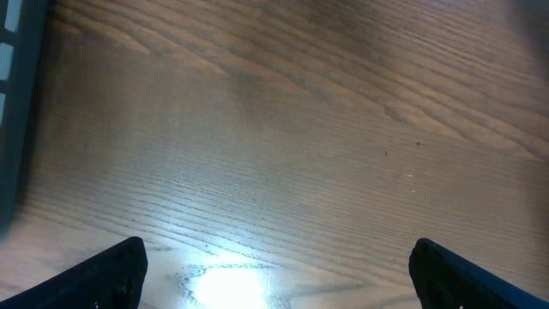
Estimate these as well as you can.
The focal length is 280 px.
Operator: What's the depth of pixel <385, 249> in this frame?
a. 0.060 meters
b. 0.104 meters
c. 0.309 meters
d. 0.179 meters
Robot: c
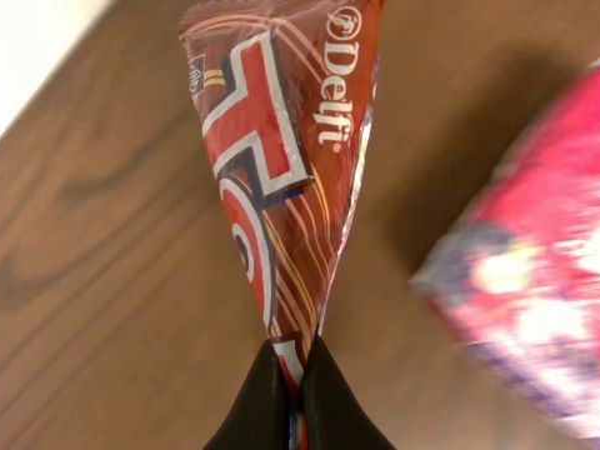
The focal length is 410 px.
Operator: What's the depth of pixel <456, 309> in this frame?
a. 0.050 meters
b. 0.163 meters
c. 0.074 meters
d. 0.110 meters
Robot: b
